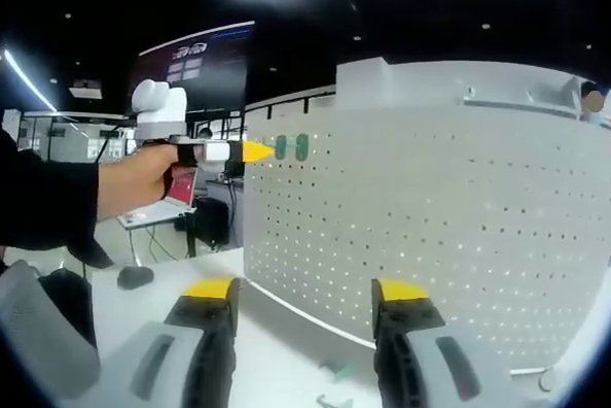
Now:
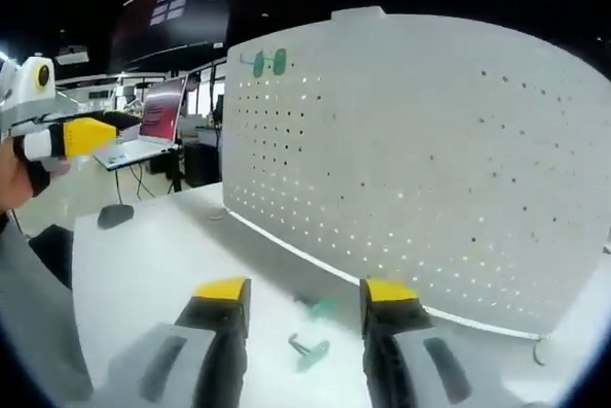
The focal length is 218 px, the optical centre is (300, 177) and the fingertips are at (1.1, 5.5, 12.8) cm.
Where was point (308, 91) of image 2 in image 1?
[324, 167]
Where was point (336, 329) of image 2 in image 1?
[359, 389]
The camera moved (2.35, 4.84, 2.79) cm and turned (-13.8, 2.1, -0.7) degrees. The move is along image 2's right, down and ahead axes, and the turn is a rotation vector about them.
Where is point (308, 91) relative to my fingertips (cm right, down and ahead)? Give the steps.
In image 1: (324, 167)
Lens distortion: too large to triangulate
Depth by eye ≈ 28.7 cm
Right of the camera ≈ 1.1 cm
Down from the camera ≈ -12.0 cm
From the fingertips = (right, down, depth) − fingertips = (1.1, -12.0, 28.7) − (1.1, 5.5, 12.8) = (0.0, -17.5, 15.9) cm
Between the fingers? no
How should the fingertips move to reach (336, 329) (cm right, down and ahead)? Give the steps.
In image 1: (359, 389)
Lens distortion: too large to triangulate
Depth by eye ≈ 21.0 cm
Right of the camera ≈ 4.3 cm
Down from the camera ≈ 18.1 cm
From the fingertips = (right, down, depth) − fingertips = (4.3, 18.1, 21.0) − (1.1, 5.5, 12.8) = (3.2, 12.6, 8.2) cm
Between the fingers? no
